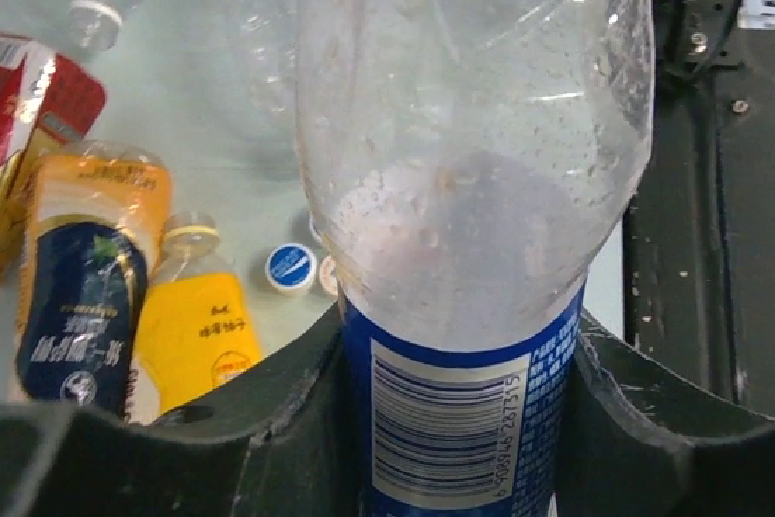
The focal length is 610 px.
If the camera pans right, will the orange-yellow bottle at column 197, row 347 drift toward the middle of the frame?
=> no
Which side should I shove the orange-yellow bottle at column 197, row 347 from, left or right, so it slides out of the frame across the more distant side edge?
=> left
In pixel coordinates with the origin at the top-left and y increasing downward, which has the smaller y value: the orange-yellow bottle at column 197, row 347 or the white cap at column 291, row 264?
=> the white cap
